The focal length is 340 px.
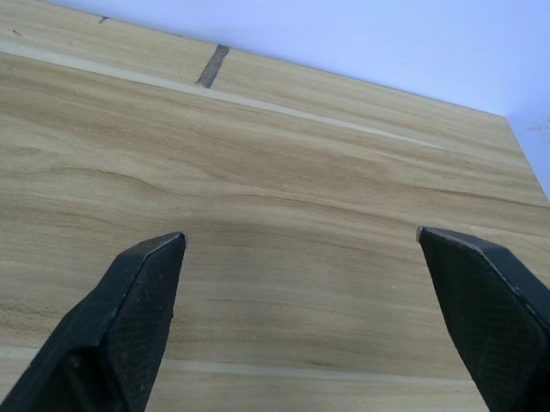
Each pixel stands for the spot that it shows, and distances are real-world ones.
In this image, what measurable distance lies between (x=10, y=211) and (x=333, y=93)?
203 mm

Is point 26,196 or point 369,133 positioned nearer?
point 26,196

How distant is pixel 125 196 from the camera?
0.156 m

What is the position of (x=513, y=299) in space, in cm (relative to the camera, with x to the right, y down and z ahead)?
(4.5, 1.8, 6.3)

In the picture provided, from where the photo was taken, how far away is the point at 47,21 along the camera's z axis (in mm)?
214

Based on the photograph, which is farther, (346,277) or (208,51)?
(208,51)

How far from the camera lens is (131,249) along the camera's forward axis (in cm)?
8.1

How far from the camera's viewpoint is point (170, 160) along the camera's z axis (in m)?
0.174

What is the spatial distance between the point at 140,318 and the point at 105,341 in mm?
11

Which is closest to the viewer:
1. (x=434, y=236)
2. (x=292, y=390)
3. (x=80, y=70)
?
(x=434, y=236)

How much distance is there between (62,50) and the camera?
202mm

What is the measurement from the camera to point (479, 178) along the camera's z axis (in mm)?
229

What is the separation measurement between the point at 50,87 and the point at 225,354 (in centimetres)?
17.1

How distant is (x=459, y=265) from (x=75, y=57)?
231 millimetres

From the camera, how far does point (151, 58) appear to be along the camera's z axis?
0.710 ft

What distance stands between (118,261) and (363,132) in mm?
189

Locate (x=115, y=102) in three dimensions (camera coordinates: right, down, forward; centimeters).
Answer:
(-9.1, -5.9, 18.8)

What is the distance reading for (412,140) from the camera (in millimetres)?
234

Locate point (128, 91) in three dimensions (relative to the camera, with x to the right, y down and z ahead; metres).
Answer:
(-0.086, -0.068, 0.195)

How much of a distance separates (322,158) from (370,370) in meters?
0.117

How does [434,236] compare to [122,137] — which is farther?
[122,137]

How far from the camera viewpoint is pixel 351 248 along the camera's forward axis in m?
0.170

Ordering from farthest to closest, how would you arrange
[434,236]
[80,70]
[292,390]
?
1. [80,70]
2. [292,390]
3. [434,236]
